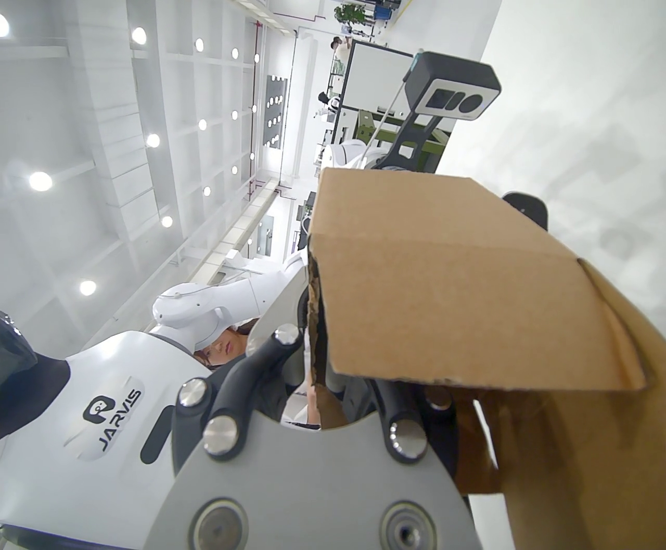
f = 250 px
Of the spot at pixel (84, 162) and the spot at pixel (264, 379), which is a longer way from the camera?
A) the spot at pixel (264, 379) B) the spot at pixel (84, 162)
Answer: B
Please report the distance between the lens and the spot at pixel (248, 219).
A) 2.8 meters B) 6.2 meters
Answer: B
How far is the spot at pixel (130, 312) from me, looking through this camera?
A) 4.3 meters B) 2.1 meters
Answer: A
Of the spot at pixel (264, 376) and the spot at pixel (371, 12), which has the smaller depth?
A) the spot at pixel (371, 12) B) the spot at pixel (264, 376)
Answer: B
